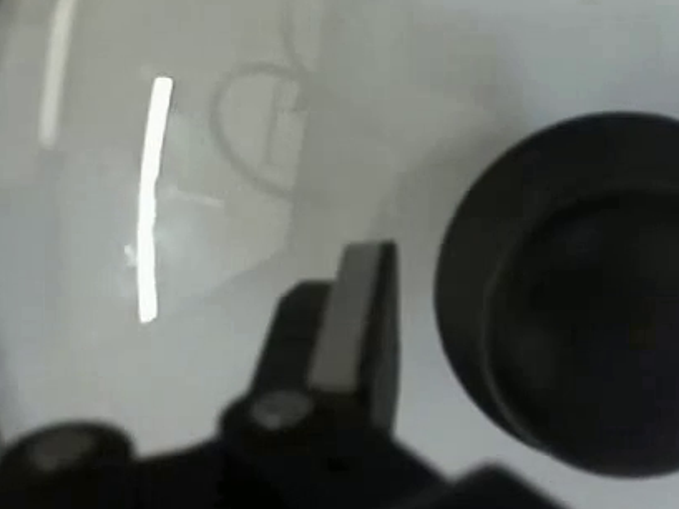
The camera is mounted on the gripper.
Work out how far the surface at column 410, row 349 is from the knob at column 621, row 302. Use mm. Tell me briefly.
approx 63 millimeters
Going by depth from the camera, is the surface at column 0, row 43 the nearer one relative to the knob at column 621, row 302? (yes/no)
no
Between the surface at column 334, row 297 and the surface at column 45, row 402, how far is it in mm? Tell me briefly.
roughly 122 millimeters
